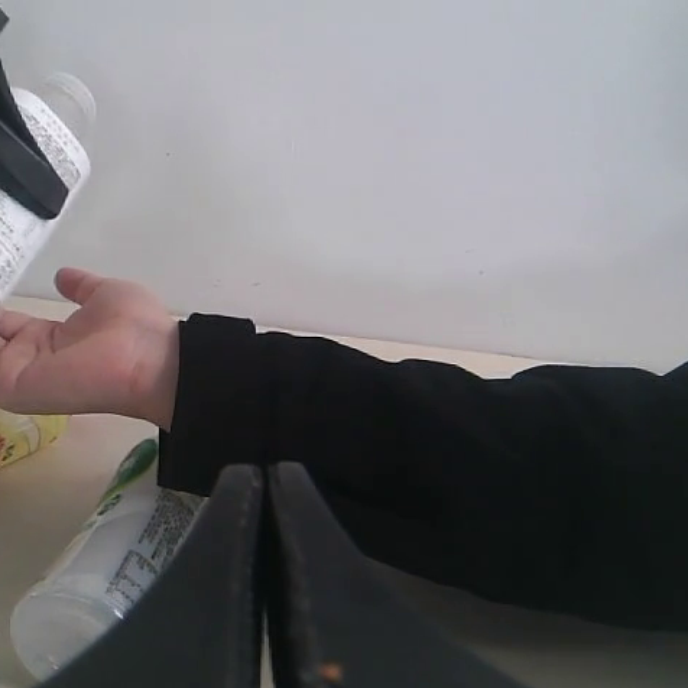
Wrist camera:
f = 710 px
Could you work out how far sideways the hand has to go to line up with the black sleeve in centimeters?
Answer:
Right by 12.5 cm.
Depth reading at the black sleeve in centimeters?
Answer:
About 30.3 cm.
